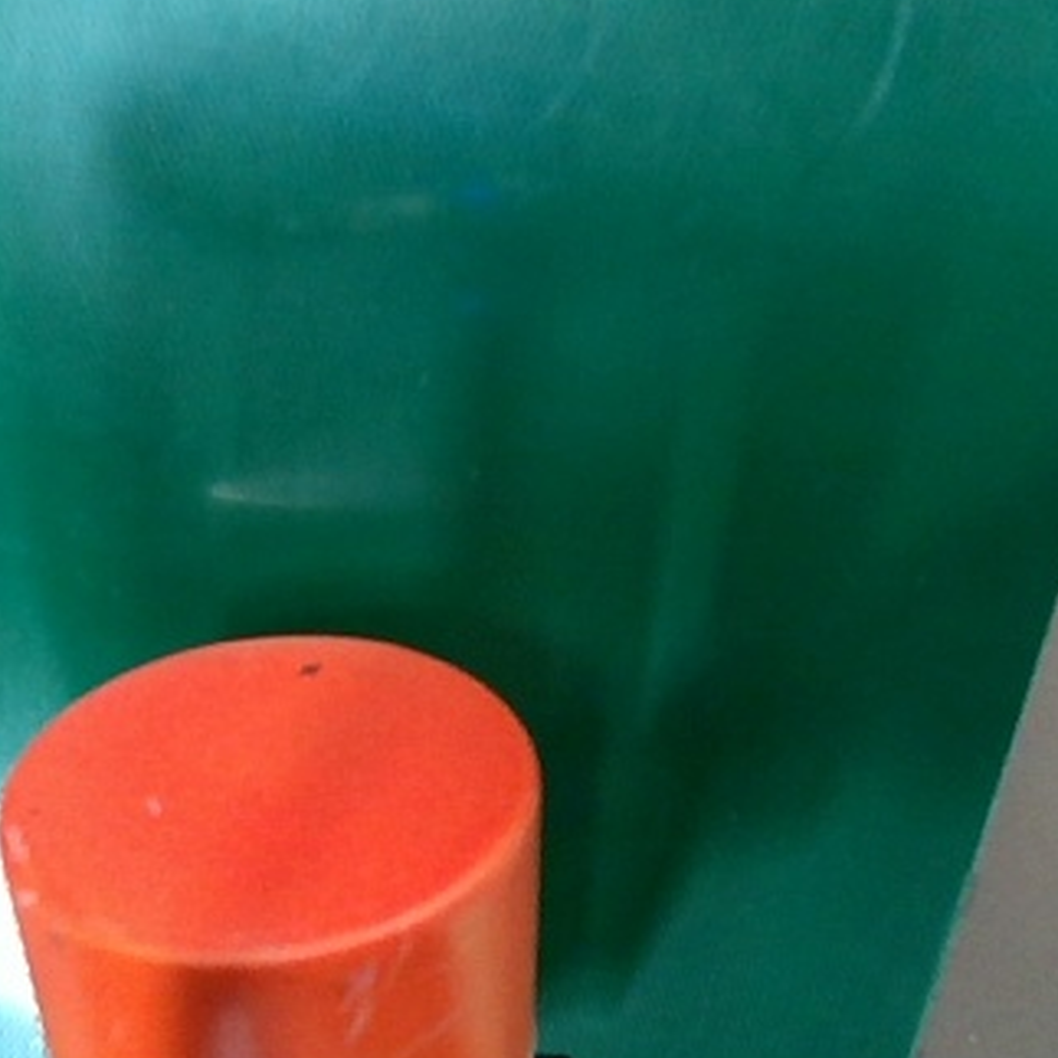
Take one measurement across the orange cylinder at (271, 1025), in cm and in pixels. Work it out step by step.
Real size ≈ 4.1 cm
Endpoints: (44, 1025), (532, 1025)
Apparent size = 532 - 44 = 488 px
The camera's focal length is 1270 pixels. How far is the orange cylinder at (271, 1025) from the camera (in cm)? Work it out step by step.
Depth = focal length * real size / apparent size = 1270 * 4.1 / 488 = 10.7 cm
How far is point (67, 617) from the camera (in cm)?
15.0
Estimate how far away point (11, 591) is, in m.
0.149
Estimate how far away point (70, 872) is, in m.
0.097
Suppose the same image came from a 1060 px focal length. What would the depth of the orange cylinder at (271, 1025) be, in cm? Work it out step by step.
Depth = focal length * real size / apparent size = 1060 * 4.1 / 488 = 8.9 cm
